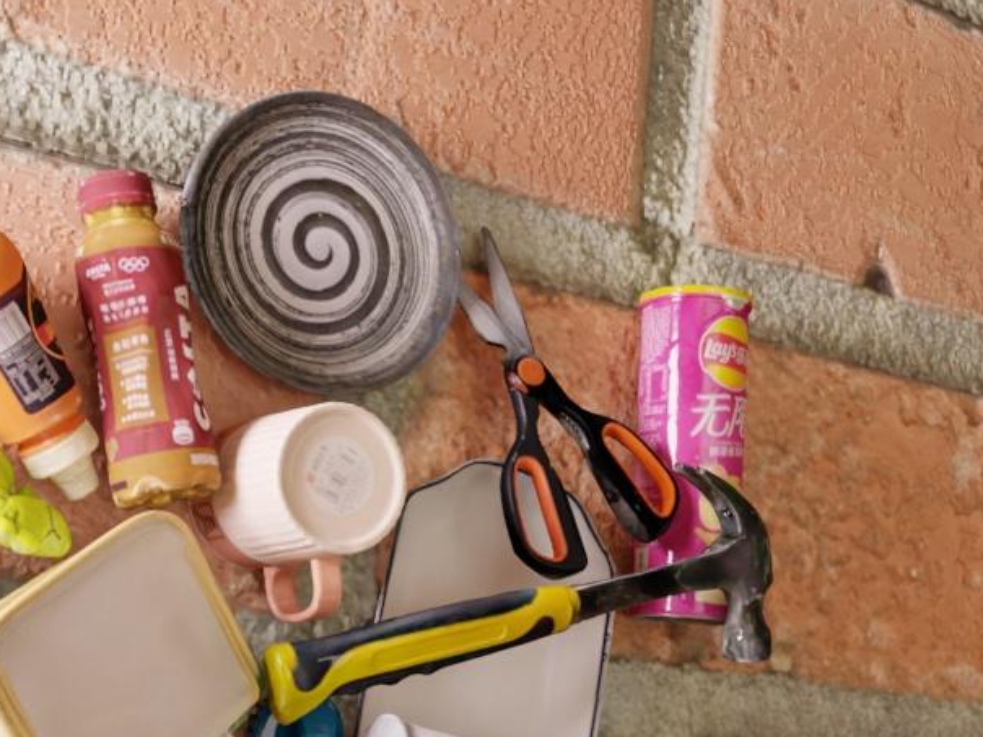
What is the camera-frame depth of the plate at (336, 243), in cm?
86.2
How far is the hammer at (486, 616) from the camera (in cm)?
83.3
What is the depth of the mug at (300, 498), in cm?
79.9
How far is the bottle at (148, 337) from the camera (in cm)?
78.5
